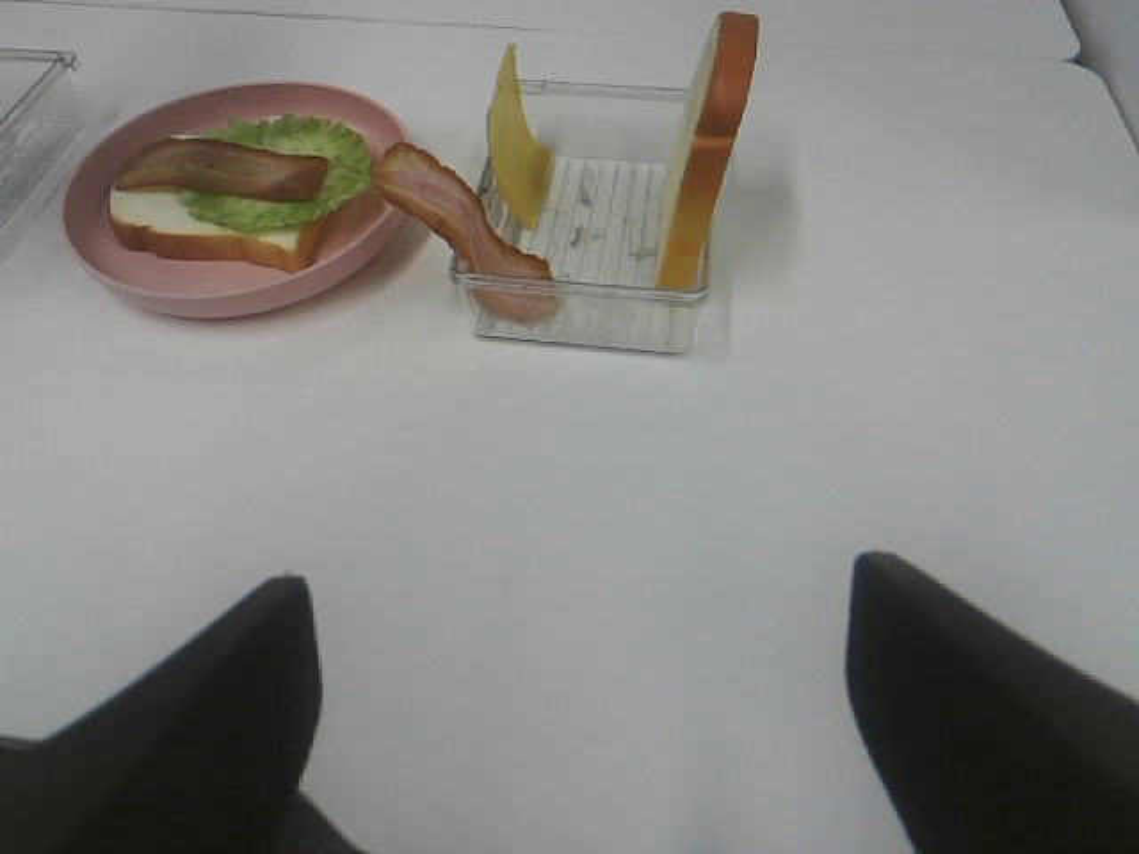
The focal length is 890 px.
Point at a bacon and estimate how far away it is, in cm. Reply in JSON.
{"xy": [203, 164], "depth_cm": 53.4}
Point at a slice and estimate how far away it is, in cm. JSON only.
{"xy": [718, 93], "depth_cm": 42.6}
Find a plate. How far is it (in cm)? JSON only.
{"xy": [187, 289], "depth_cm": 50.9}
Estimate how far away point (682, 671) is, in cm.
36.4
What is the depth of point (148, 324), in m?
0.50
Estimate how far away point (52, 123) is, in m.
0.62
